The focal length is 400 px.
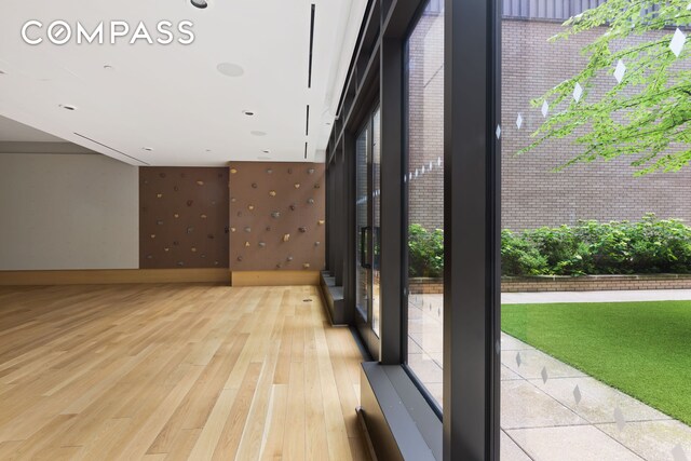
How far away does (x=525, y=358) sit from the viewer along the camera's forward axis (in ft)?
3.73

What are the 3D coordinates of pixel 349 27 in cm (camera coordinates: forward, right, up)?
(352, 3, 178)

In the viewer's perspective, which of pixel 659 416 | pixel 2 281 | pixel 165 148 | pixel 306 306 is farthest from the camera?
pixel 2 281

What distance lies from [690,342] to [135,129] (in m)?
6.90

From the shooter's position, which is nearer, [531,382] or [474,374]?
[531,382]

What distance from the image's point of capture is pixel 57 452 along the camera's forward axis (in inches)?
84.4

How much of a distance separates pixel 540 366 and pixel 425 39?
5.73ft

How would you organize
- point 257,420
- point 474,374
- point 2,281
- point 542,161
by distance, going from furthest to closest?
point 2,281
point 257,420
point 474,374
point 542,161

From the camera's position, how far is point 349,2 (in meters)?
3.13

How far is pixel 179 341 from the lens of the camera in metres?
4.35

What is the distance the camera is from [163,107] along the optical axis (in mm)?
5016

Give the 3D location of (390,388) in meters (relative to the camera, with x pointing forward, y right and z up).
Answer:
(2.14, 0.24, -0.84)

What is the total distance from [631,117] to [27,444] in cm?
308

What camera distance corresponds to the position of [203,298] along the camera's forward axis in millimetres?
7324

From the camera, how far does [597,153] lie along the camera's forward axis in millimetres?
837

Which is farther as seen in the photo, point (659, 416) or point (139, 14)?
point (139, 14)

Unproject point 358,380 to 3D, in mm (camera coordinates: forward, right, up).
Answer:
(3148, 106, -1176)

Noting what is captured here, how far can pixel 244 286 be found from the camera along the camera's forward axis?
29.0 feet

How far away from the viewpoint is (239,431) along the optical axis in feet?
7.70

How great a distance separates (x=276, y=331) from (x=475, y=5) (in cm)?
411

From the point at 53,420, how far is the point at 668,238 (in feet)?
10.6

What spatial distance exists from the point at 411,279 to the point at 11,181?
10.6 metres
